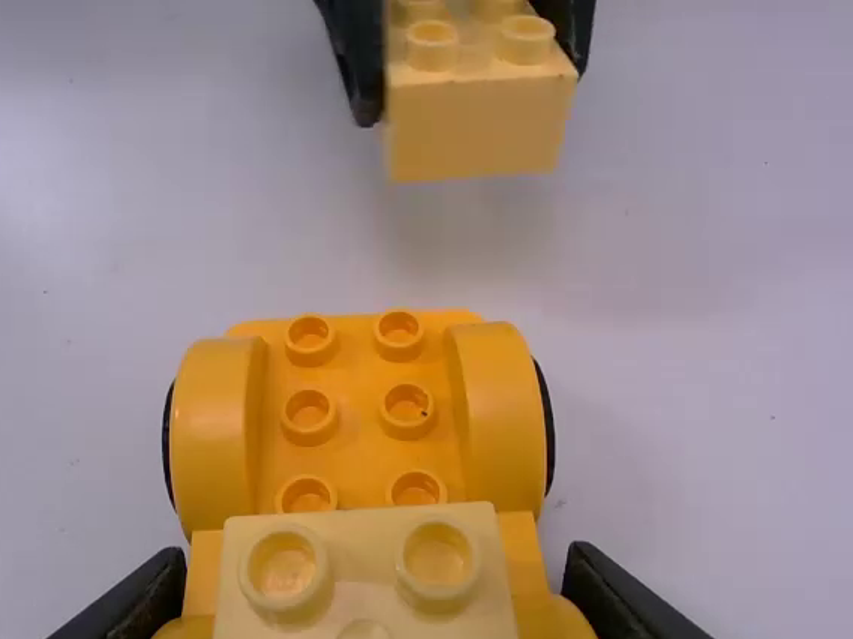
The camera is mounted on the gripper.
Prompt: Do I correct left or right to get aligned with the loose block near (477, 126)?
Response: Right

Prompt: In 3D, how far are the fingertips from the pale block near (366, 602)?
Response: 32 millimetres

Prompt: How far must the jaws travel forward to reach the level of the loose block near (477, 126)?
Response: 39 millimetres

